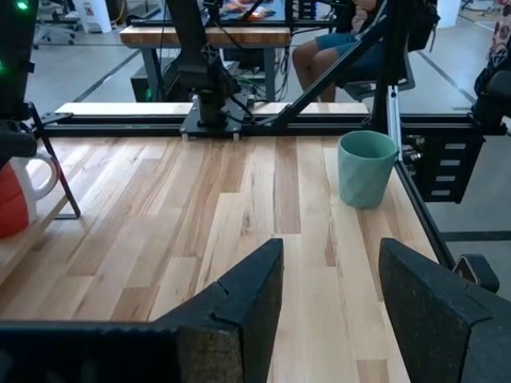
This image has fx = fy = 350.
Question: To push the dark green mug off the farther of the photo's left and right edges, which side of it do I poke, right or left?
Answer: right

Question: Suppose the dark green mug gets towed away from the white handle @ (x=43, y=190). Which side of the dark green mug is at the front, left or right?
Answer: right

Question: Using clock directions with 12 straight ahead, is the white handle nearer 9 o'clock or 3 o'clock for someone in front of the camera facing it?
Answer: 3 o'clock

